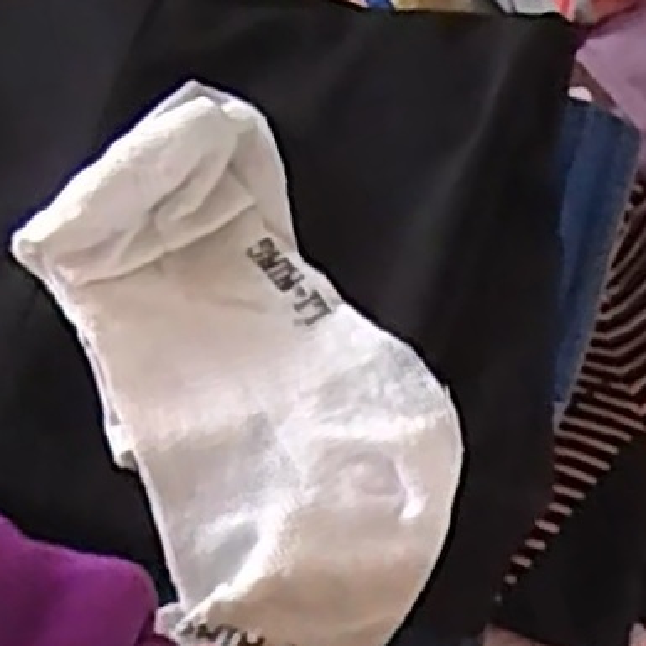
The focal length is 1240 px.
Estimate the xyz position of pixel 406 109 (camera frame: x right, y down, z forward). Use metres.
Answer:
(0.035, -0.089, 0.514)

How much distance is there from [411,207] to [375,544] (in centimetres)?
13.5

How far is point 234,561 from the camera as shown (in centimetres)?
45.2

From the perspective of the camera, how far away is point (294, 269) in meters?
0.492

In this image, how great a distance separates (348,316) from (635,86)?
22.3 centimetres

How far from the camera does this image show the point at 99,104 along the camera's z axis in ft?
1.725

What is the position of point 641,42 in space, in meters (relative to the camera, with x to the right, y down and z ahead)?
(0.162, -0.143, 0.614)

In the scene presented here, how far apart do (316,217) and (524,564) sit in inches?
6.72

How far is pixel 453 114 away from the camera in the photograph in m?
0.511

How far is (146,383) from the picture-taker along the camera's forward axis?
1.550 feet

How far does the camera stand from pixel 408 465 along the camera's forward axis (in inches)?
17.78

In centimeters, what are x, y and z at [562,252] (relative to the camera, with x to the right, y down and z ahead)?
(10.1, -3.0, 51.6)

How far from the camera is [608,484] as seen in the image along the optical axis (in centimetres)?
52.5

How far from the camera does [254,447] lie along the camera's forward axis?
0.463 meters

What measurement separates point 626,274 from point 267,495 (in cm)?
22.7

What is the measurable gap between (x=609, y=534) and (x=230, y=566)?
0.529 ft

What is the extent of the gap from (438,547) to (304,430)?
0.212 ft

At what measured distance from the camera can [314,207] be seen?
505 mm
